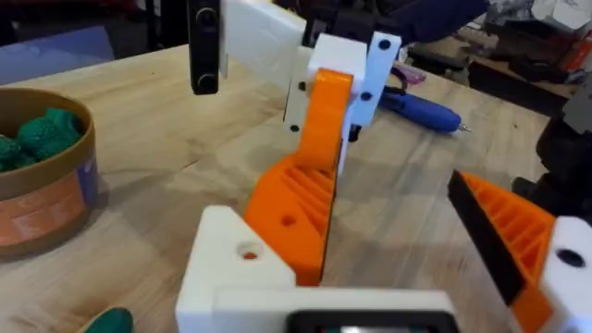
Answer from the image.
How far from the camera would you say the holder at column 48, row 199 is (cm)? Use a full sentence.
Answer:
From where the picture was taken, the holder at column 48, row 199 is about 26.8 cm away.
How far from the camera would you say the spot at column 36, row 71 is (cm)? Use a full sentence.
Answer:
From where the picture was taken, the spot at column 36, row 71 is about 127.8 cm away.
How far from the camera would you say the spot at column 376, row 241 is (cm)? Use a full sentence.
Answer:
From where the picture was taken, the spot at column 376, row 241 is about 38.4 cm away.
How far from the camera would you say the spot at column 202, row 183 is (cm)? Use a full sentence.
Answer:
From where the picture was taken, the spot at column 202, row 183 is about 40.7 cm away.
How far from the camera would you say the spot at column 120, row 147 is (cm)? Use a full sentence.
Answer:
From where the picture was taken, the spot at column 120, row 147 is about 43.0 cm away.
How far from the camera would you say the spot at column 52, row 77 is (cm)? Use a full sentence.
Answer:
From where the picture was taken, the spot at column 52, row 77 is about 54.0 cm away.
